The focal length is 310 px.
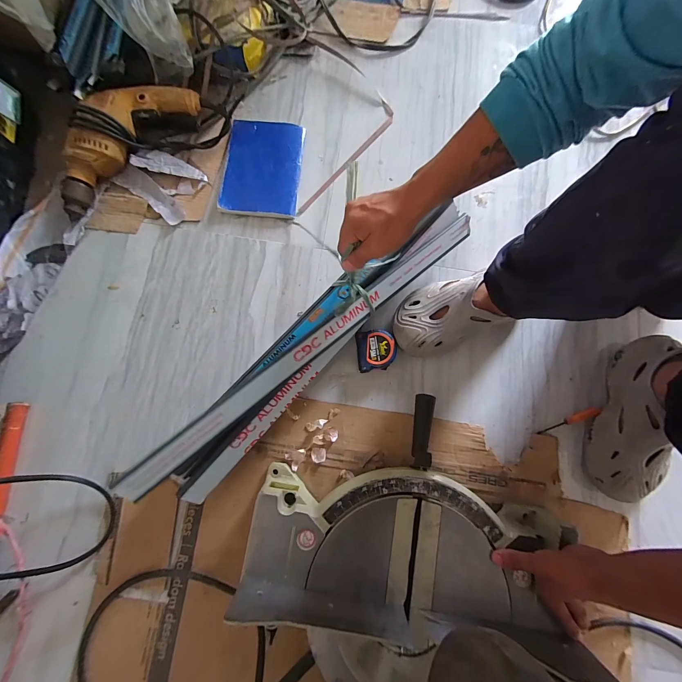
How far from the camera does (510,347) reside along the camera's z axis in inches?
22.09

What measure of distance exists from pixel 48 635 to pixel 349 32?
124.7cm

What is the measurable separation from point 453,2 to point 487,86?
0.728 feet

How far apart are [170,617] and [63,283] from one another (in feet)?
1.964

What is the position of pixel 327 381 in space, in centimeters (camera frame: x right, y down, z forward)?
(-2.4, 7.1, 54.2)

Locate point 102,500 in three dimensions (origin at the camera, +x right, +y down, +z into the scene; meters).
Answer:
(-0.403, 0.270, 0.527)

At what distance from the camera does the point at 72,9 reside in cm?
54.6

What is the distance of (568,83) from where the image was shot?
0.259 meters

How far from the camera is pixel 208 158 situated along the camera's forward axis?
0.623m

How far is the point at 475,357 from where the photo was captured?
0.558m

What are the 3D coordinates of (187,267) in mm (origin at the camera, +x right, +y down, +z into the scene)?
(-286, -138, 583)

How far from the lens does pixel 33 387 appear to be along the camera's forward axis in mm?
525

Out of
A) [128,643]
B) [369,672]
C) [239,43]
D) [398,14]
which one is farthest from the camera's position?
[398,14]

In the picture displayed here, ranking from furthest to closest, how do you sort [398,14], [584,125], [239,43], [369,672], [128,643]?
1. [398,14]
2. [239,43]
3. [128,643]
4. [369,672]
5. [584,125]

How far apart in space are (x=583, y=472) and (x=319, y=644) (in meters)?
0.485

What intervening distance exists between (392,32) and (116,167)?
0.653 metres

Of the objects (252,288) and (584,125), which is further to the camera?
(252,288)

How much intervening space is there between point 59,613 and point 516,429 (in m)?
0.797

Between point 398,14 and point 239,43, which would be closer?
point 239,43

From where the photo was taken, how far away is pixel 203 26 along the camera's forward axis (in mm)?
559

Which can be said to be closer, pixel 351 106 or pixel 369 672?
pixel 369 672

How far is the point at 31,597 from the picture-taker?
48.6cm

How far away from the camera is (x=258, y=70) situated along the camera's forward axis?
635mm
